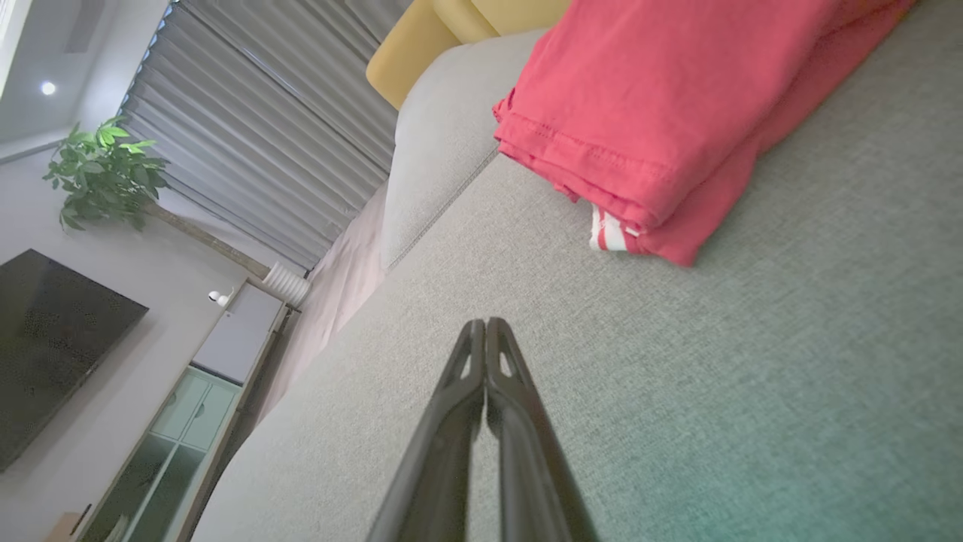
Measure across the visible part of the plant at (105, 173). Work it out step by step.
True span ≈ 71.0 cm
Opposite edges: (104, 122), (106, 220)
Apparent span = √((106 - 104)² + (220 - 122)²) = 98 px
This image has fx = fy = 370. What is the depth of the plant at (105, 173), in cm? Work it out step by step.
Depth = focal length · true span / apparent span = 370 · 71.0 / 98 = 268.1 cm
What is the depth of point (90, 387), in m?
1.931
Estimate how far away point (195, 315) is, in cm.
269.4
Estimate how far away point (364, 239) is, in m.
2.777
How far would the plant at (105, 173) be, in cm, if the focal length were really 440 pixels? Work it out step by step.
Depth = focal length · true span / apparent span = 440 · 71.0 / 98 = 318.8 cm
